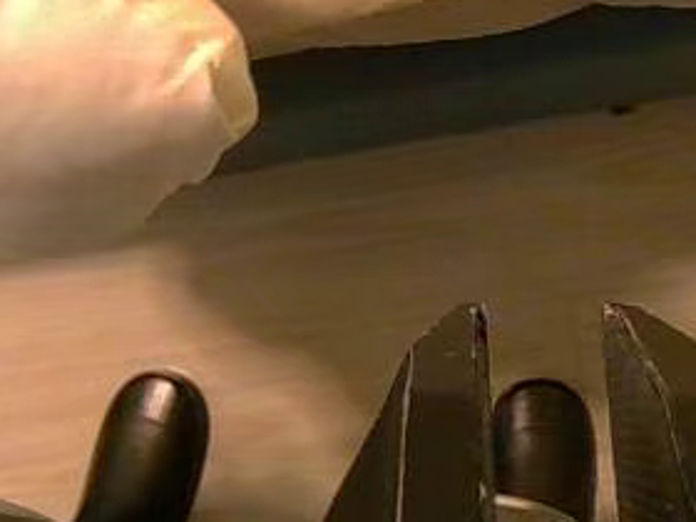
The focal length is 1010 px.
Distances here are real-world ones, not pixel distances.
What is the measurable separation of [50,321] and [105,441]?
3.65 inches

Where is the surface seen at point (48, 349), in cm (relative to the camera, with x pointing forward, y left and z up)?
(74.1, 20.5, -6.2)

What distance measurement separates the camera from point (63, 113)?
0.176m

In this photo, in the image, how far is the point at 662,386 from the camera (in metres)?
0.087

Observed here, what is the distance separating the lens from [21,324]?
2.445ft

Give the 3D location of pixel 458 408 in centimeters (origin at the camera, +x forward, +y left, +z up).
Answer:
(8.7, -1.0, -1.3)

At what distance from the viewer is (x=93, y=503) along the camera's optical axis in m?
0.717

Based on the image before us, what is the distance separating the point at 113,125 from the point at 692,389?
119 millimetres

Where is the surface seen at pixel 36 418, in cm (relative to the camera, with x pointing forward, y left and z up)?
(74.1, 21.2, -11.0)

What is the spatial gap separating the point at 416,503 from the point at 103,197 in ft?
0.424

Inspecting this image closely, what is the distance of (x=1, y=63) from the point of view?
171 millimetres

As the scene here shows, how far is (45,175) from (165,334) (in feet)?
1.806

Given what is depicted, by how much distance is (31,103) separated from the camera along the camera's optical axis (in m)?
0.175

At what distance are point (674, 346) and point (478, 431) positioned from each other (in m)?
0.022

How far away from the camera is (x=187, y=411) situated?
72.6 centimetres

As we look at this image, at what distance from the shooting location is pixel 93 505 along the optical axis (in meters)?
0.717

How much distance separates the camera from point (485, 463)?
8.2 cm
